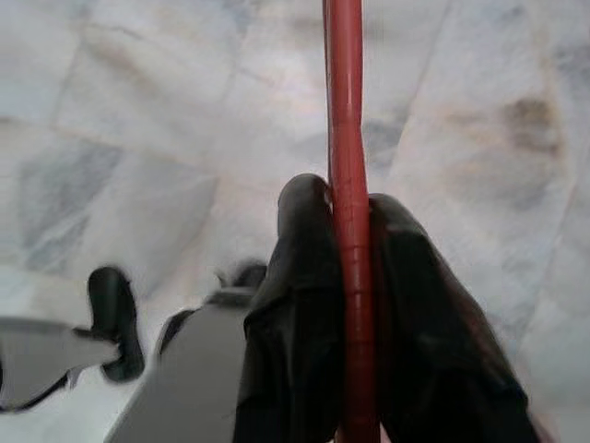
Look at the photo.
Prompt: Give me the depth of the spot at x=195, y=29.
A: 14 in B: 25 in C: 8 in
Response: B: 25 in

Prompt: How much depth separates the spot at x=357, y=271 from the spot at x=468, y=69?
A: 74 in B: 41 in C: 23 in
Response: C: 23 in

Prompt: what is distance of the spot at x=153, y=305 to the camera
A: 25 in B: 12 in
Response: A: 25 in

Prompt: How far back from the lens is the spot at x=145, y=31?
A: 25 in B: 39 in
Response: A: 25 in

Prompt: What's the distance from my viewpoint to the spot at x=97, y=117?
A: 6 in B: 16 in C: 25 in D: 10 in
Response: C: 25 in

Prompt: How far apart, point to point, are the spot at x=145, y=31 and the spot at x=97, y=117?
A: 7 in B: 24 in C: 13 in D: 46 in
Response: A: 7 in

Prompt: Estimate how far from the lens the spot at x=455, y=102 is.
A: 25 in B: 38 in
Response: A: 25 in

